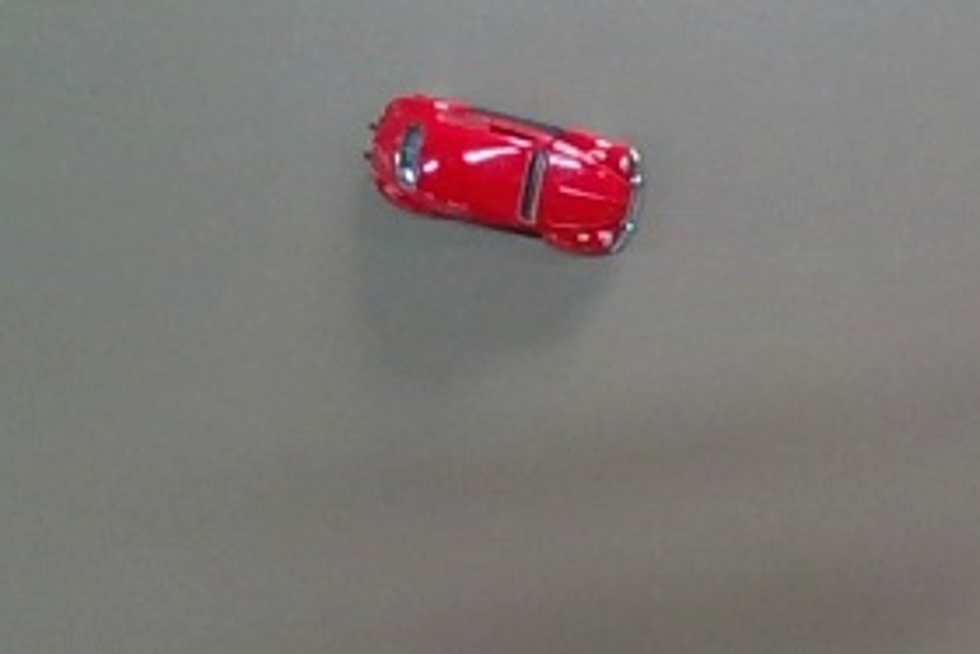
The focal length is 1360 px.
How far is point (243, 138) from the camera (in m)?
0.565
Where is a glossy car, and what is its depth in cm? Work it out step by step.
Pixel: (446, 159)
Edge pixels: (372, 141), (634, 206)
Apparent size = √((634 − 372)² + (206 − 141)²) = 270 px
Physical size ≈ 10.7 cm
Depth = focal length × physical size ÷ apparent size = 1360 × 10.7 ÷ 270 = 53.9 cm
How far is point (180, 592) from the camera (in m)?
0.614
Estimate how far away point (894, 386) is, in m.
0.591
